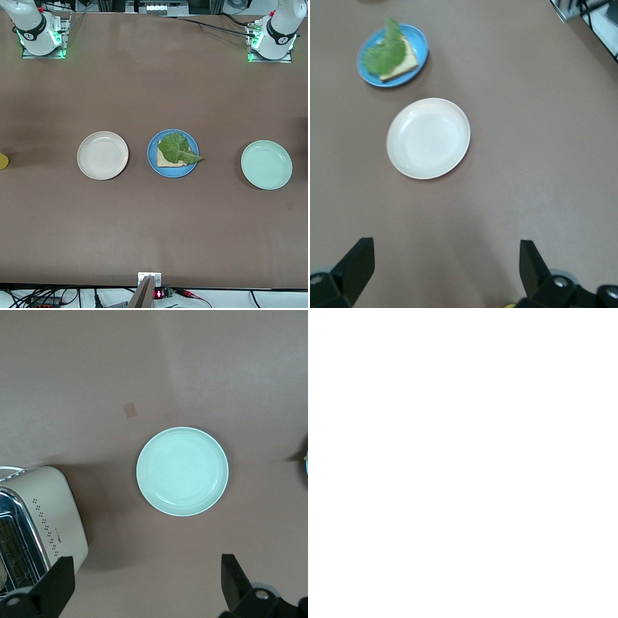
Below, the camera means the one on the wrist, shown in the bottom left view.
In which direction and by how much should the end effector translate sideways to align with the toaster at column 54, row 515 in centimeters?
20 left
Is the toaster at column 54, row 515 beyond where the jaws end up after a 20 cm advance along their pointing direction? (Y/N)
Y
